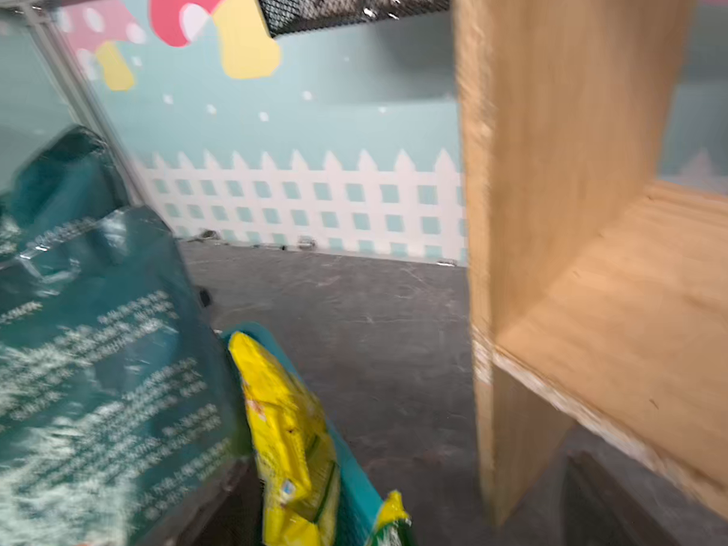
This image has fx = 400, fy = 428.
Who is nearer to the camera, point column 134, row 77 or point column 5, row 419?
Checking point column 134, row 77 against point column 5, row 419, the one with less depth is point column 5, row 419.
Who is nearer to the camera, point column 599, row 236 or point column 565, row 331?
Checking point column 599, row 236 against point column 565, row 331, the one with less depth is point column 565, row 331.
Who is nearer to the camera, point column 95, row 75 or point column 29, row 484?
Checking point column 95, row 75 against point column 29, row 484, the one with less depth is point column 29, row 484.
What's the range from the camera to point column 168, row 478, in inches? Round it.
From the lens, point column 168, row 478 is about 9in away.
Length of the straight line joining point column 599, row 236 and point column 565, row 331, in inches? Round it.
Between point column 599, row 236 and point column 565, row 331, the distance is 3in.
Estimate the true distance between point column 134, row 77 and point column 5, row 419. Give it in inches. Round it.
Point column 5, row 419 lies at a distance from point column 134, row 77 of about 24in.
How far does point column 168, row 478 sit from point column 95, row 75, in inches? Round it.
From point column 95, row 75 to point column 168, row 478 it is 28in.
